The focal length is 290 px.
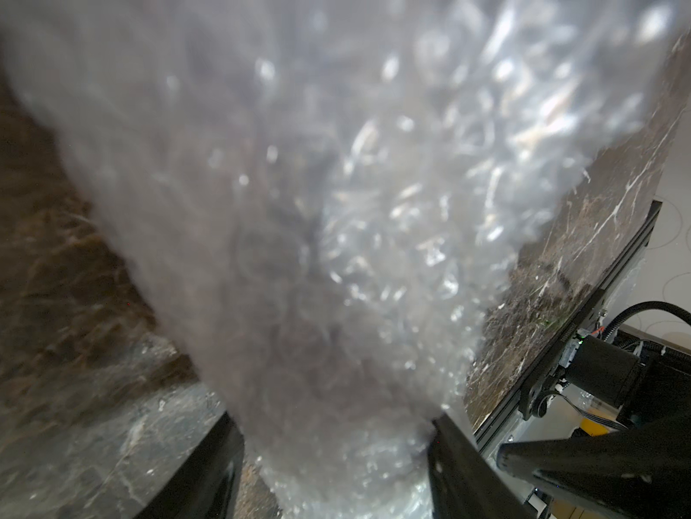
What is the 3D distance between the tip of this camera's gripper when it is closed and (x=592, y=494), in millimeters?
126

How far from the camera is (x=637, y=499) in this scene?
0.431 feet

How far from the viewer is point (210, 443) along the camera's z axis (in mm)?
75

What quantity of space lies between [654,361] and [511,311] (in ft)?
0.71

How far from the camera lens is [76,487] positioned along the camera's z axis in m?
0.09

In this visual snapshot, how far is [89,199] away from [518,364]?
0.38m

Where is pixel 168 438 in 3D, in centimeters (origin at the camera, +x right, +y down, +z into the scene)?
(-6.4, 6.0, 10.1)

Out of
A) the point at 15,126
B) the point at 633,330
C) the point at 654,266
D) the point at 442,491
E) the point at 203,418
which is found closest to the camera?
the point at 15,126

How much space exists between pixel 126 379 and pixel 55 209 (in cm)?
5.0

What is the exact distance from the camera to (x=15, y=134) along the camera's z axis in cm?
5.8

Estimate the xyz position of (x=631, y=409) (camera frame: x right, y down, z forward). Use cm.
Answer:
(31.2, 15.4, 33.1)

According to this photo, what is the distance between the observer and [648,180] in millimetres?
397

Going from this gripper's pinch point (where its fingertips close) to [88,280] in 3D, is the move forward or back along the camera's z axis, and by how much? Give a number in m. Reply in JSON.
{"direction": "back", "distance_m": 0.022}

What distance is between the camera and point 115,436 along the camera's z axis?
89 mm

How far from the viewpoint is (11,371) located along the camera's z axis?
0.227 feet

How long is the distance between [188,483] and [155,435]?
47mm

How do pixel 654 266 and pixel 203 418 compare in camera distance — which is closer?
pixel 203 418

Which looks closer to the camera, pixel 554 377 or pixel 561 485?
pixel 561 485

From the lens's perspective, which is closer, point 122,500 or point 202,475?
point 202,475

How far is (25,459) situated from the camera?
0.252ft

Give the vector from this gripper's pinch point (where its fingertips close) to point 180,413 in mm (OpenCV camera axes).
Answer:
(-55, 1, 5)

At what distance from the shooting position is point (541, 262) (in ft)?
0.86

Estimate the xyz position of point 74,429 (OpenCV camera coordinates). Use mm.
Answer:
(-80, 47, 82)

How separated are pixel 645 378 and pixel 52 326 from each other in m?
0.49

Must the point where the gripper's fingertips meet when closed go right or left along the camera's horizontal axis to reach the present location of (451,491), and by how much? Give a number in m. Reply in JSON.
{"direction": "right", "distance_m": 0.032}

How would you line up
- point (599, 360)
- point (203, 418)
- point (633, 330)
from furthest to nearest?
point (633, 330) → point (599, 360) → point (203, 418)

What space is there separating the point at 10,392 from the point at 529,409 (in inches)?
17.68
